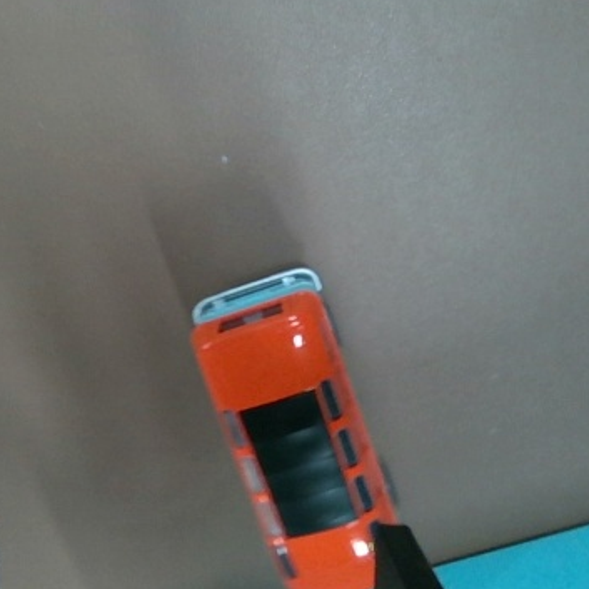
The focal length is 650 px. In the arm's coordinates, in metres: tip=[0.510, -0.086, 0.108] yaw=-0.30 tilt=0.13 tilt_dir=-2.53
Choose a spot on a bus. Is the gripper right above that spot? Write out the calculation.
Bus: at (284, 444)
Spot straight below the gripper: (216, 436)
Gap right in the image ≈ 0.024 m
Gap up in the image ≈ 0.001 m
Image right, in the arm's axes = (cos(yaw), sin(yaw)) = (cos(-0.30), sin(-0.30)) = (0.955, -0.296)
Image up, in the arm's axes = (-sin(yaw), cos(yaw)) = (0.296, 0.955)
Move = gap right * image right + gap up * image up = 0.024 * (0.955, -0.296) + 0.001 * (0.296, 0.955) = (0.023, -0.006) m
Target = tip + move = (0.510, -0.086) + (0.023, -0.006) = (0.533, -0.092) m
Length of the move = sqrt(0.023^2 + (-0.006)^2) = 0.024 m
Lined up (within 0.02 m)? 0.024 >= 0.02, so no
